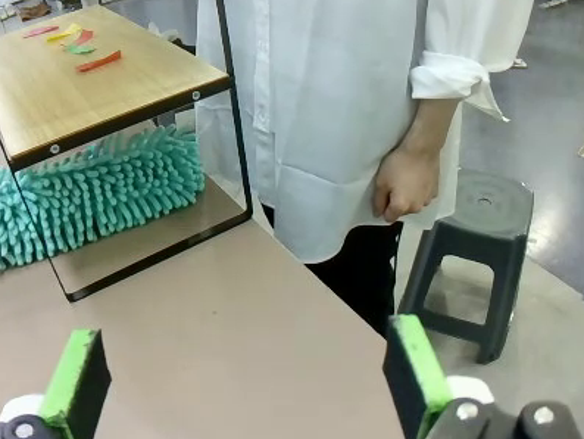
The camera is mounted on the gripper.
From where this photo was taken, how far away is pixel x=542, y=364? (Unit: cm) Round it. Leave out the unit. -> 128
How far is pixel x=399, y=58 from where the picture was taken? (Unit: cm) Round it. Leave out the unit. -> 57
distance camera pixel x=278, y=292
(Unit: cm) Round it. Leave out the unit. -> 47
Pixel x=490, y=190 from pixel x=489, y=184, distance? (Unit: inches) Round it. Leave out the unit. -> 1
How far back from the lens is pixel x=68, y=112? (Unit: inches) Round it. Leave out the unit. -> 16
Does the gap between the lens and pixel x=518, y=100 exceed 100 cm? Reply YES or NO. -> YES
